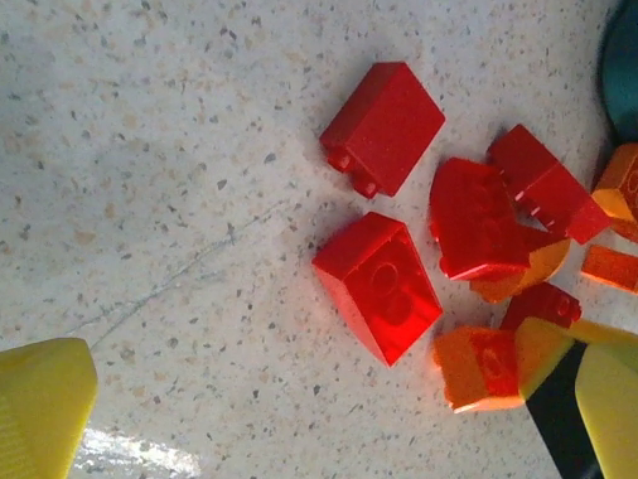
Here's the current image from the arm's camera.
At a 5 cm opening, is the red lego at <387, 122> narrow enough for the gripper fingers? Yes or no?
yes

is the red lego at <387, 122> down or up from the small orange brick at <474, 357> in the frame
up

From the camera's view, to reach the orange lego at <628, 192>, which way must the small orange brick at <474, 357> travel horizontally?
right

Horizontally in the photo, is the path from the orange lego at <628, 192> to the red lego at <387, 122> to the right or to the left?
left

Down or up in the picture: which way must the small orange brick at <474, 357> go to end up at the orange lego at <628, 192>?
up

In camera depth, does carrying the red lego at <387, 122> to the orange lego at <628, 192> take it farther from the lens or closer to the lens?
farther

